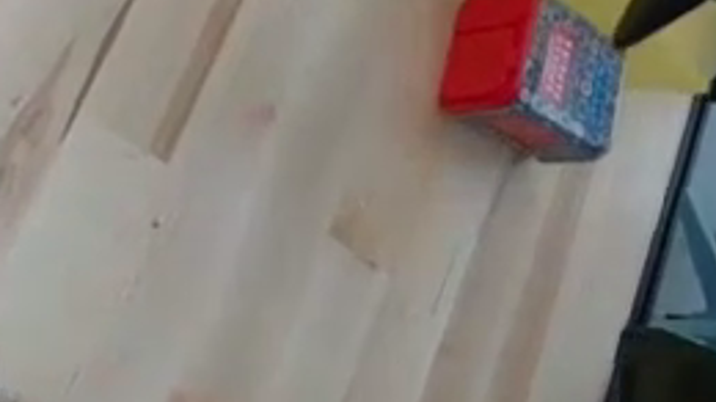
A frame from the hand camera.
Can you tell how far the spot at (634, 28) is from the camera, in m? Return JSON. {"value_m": 0.355}
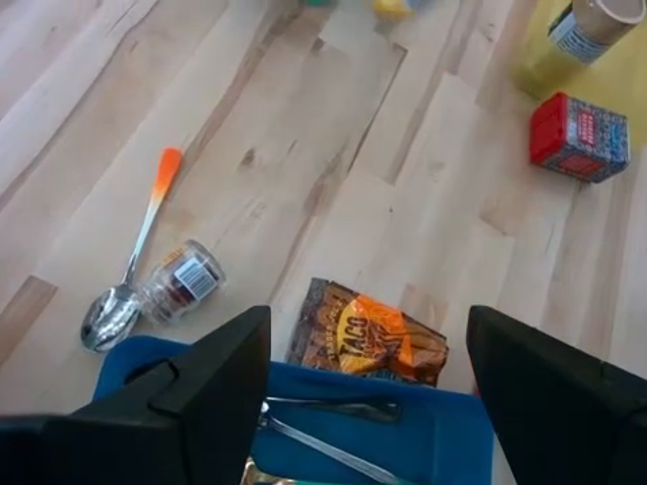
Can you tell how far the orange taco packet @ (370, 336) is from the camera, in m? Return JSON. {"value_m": 0.344}
